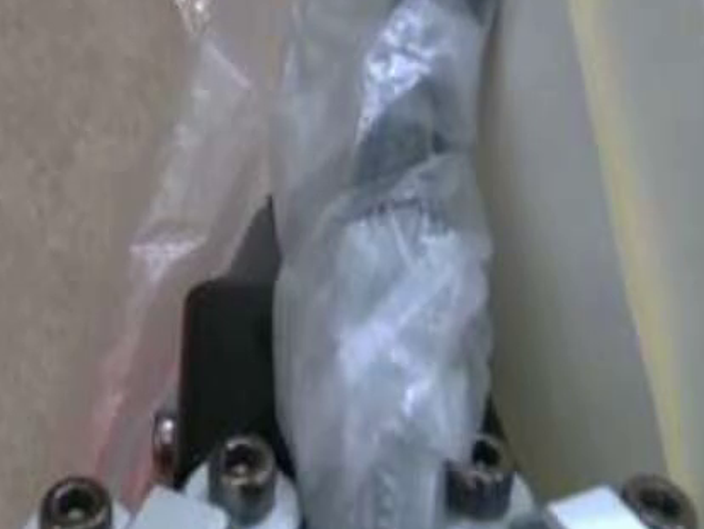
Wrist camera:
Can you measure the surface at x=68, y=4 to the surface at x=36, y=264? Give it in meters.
0.187 m.
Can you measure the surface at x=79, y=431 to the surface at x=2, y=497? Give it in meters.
0.061 m.
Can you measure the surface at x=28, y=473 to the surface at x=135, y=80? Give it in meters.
0.268 m.
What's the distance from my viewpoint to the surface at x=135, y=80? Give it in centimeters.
66.2 cm.
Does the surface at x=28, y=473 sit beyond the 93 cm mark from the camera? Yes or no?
No.
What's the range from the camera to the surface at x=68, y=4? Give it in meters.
0.653 m.
